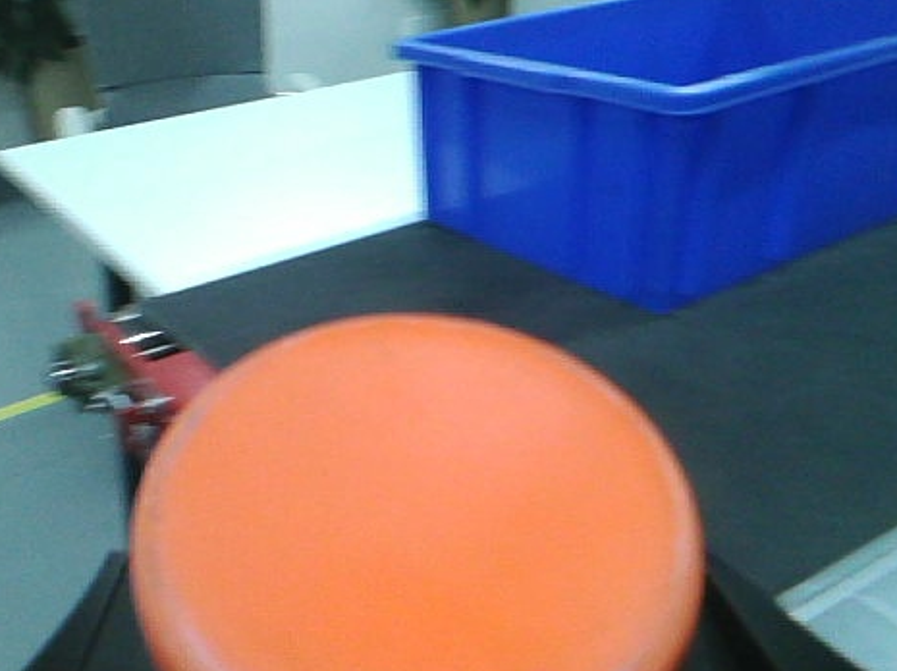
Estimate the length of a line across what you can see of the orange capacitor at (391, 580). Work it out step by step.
Physical span ≈ 4.6 cm
Endpoints: (134, 580), (701, 580)
Apparent span = 701 − 134 = 567 px
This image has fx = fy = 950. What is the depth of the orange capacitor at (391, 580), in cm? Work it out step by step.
Distance from the camera = focal length × physical span ÷ apparent span = 950 × 4.6 ÷ 567 = 7.7 cm
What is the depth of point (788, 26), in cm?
103.2
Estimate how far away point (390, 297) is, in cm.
79.0
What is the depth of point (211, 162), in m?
1.252
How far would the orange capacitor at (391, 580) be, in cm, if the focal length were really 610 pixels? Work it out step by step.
Distance from the camera = focal length × physical span ÷ apparent span = 610 × 4.6 ÷ 567 = 4.9 cm
